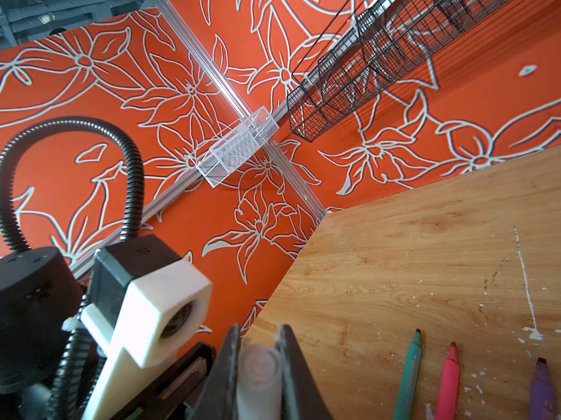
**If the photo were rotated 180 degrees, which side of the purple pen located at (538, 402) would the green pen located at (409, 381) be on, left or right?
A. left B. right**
B.

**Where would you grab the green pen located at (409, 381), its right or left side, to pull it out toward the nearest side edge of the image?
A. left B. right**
B.

